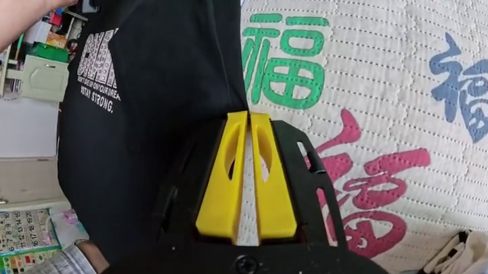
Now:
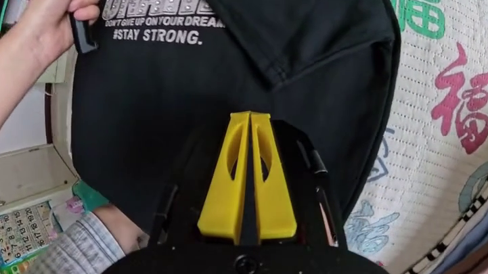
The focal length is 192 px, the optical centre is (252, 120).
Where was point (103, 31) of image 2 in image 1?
[75, 83]
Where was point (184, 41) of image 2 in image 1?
[104, 108]
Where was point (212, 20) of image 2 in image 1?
[116, 94]
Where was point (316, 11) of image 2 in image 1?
[164, 91]
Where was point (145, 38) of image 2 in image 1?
[91, 99]
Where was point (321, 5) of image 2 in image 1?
[168, 84]
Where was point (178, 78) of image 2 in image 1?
[101, 136]
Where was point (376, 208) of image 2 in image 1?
out of view
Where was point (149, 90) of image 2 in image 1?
[91, 140]
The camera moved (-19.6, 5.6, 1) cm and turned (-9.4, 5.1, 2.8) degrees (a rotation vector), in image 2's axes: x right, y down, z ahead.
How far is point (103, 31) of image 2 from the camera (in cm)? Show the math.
Same point in image 1: (75, 83)
Lens distortion: too large to triangulate
Depth ≈ 30.6 cm
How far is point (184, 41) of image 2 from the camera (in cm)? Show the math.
Same point in image 1: (104, 108)
Lens distortion: too large to triangulate
Depth ≈ 24.3 cm
